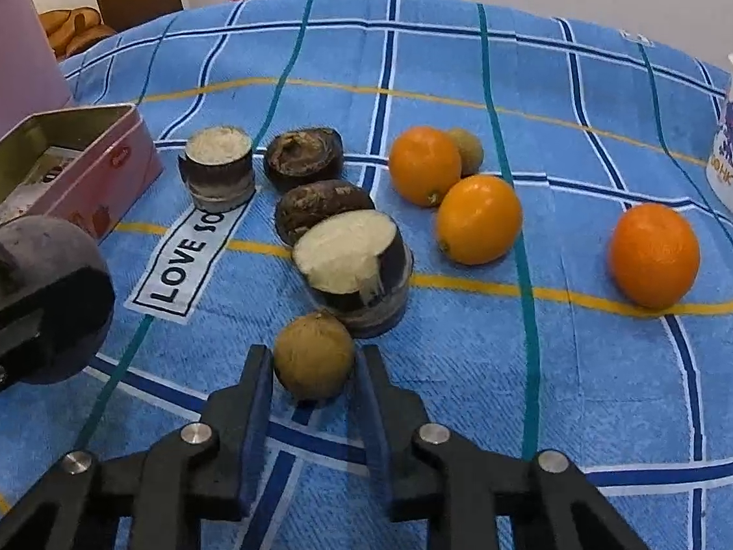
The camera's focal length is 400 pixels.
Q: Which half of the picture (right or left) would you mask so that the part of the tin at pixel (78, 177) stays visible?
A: right
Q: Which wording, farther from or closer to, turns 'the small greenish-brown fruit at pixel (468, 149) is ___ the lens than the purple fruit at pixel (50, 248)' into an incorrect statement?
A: closer to
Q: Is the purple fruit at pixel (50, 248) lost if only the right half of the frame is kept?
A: yes
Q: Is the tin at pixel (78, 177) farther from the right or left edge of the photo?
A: right
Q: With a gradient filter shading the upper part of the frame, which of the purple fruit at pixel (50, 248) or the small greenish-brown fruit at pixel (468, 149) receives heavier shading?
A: the small greenish-brown fruit
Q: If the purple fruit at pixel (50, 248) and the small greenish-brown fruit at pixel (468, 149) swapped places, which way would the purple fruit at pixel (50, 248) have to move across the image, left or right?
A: right
